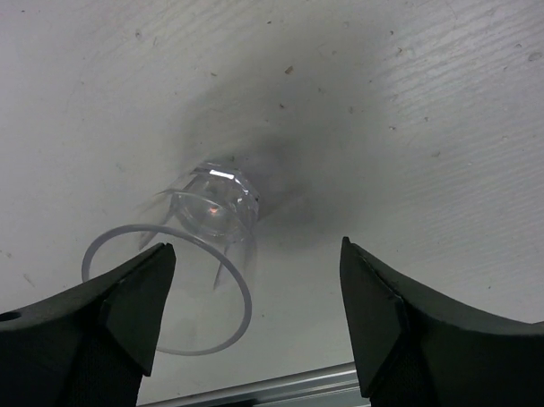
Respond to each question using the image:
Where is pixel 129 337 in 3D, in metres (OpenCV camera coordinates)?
(-0.043, 0.041, 0.105)

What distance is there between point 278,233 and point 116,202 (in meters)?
0.094

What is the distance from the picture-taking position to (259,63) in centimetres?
14.9

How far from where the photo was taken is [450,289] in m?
0.195

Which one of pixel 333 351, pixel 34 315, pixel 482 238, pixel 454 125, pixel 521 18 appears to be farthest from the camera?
pixel 333 351

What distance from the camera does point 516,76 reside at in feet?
0.451

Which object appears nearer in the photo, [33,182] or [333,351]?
[33,182]

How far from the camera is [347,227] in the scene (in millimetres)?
184

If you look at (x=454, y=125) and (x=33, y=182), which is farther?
(x=33, y=182)

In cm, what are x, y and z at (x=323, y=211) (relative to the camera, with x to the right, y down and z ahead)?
(2.6, 0.4, 18.1)

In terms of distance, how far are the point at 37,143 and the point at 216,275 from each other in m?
0.123

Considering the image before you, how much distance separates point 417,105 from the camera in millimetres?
148

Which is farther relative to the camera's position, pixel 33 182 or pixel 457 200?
pixel 33 182

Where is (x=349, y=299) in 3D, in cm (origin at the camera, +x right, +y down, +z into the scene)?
(3.0, 3.8, 13.7)

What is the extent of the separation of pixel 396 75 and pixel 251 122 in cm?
6.6

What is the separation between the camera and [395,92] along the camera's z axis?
0.483 feet

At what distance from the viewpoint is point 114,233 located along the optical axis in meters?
0.210

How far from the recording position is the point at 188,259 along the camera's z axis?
21.2 cm

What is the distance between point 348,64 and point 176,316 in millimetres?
193

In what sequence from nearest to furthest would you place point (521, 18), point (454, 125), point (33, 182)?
1. point (521, 18)
2. point (454, 125)
3. point (33, 182)

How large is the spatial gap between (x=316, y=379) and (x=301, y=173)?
0.541 feet

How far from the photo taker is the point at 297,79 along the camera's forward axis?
0.150m

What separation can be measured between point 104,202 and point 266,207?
0.094m
